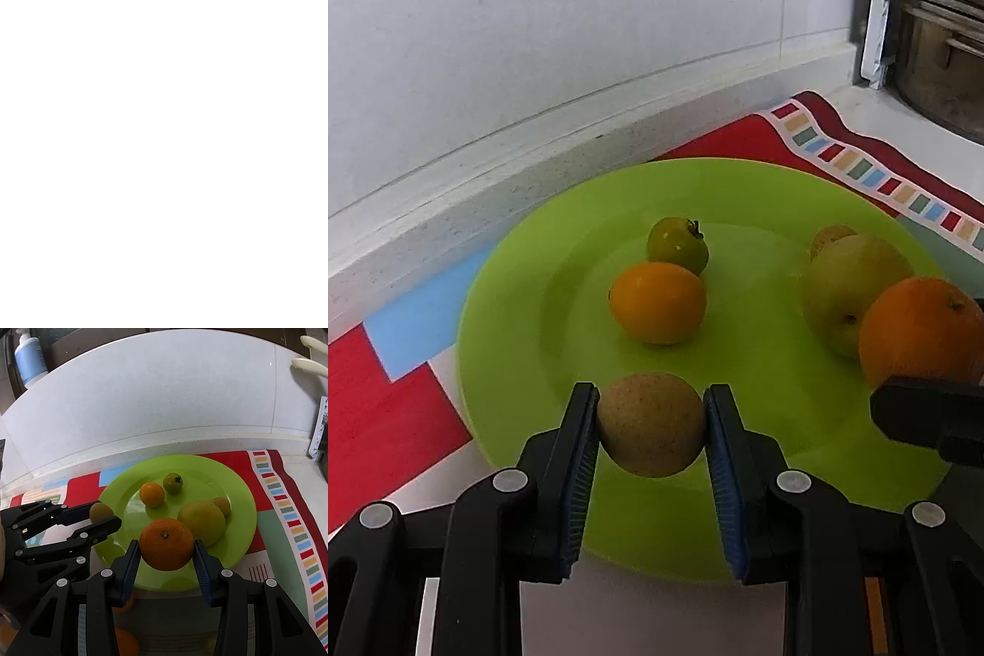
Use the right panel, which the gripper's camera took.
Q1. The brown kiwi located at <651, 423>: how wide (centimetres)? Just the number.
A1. 2.5

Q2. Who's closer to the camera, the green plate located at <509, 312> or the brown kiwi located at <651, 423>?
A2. brown kiwi

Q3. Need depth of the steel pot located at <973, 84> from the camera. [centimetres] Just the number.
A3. 29.9

